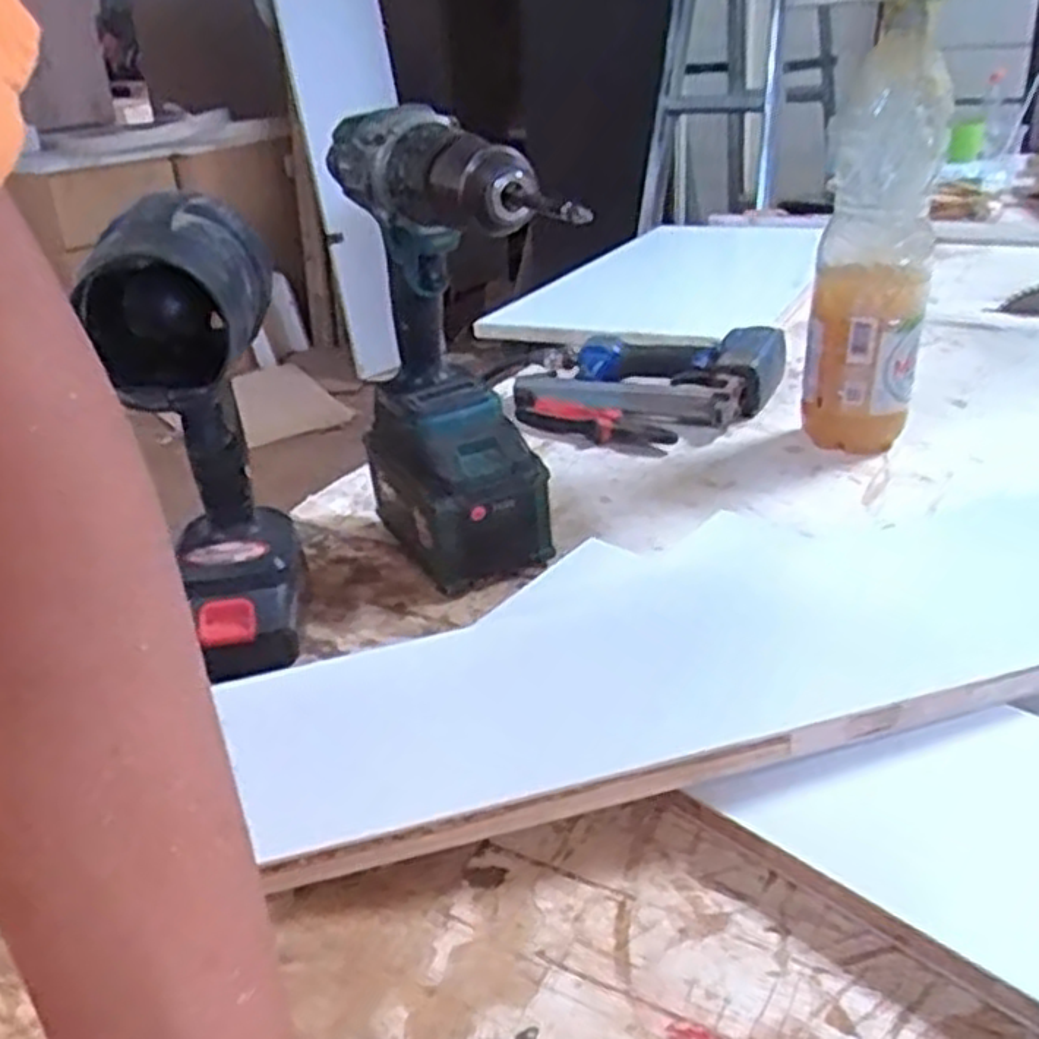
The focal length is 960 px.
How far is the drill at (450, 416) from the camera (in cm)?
58.1
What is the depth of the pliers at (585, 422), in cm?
85.8
